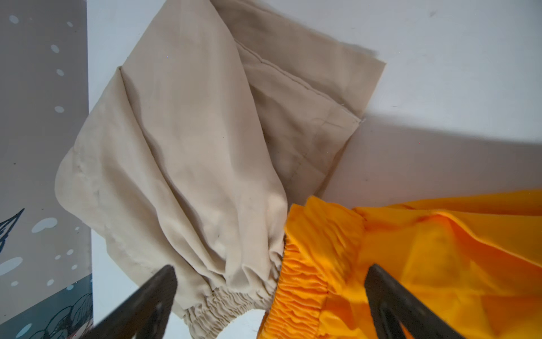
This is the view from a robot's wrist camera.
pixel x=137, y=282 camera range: 19.6 cm
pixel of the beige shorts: x=181, y=164
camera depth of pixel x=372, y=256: 13.3 cm
